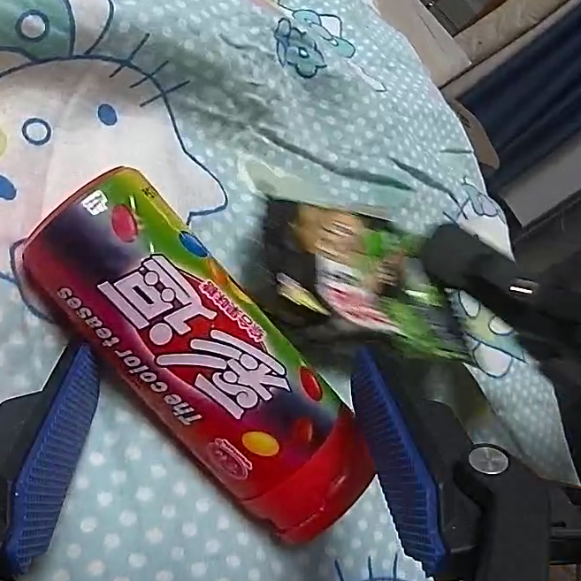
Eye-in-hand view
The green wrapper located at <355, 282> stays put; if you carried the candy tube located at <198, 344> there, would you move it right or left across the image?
right
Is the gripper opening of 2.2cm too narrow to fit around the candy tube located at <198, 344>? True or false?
true
